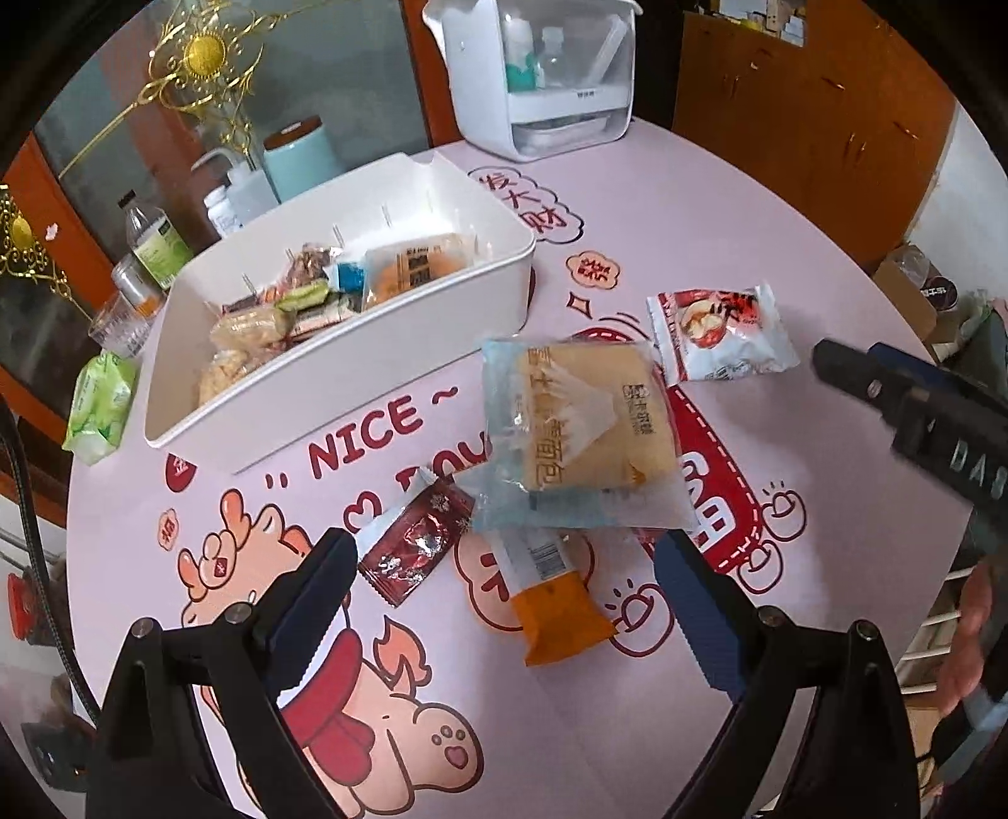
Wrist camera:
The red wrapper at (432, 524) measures 35 mm across.
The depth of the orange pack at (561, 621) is 180 mm.
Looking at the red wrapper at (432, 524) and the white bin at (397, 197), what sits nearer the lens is the red wrapper.
